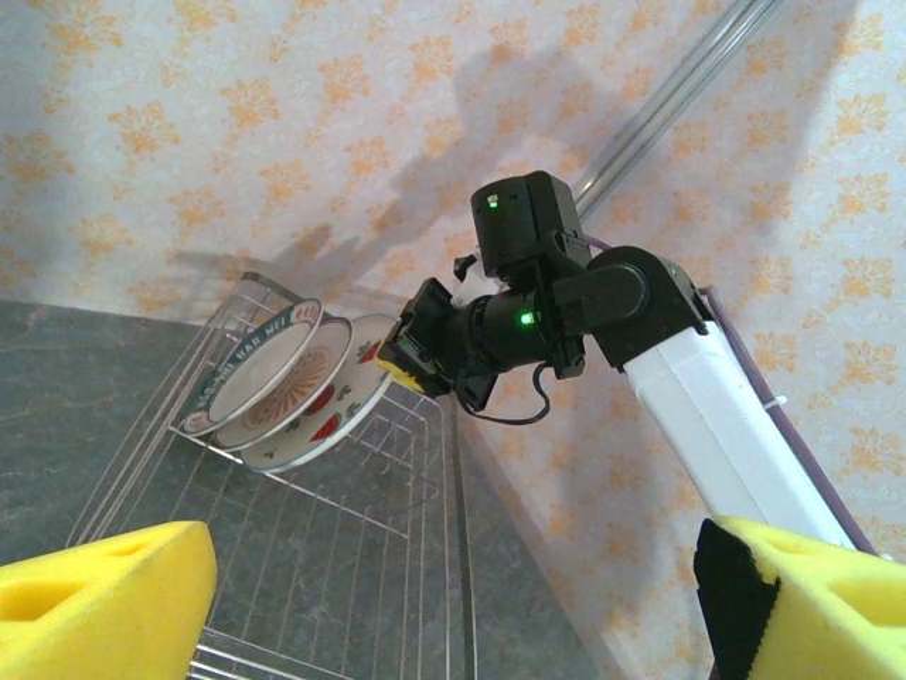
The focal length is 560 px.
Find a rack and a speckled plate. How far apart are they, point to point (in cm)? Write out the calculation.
Rack: at (341, 548), depth ≈ 58.1 cm
Speckled plate: at (265, 354), depth ≈ 55.7 cm
Difference in the image plane ≈ 21.6 cm
Depth difference = 58.1 - 55.7 = 2.4 cm
Straight-line distance = √(difference in the image plane² + depth difference²) = √(21.6² + 2.4²) = 21.7 cm
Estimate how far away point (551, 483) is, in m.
0.839
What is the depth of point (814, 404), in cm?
62.6
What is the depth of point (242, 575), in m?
0.495
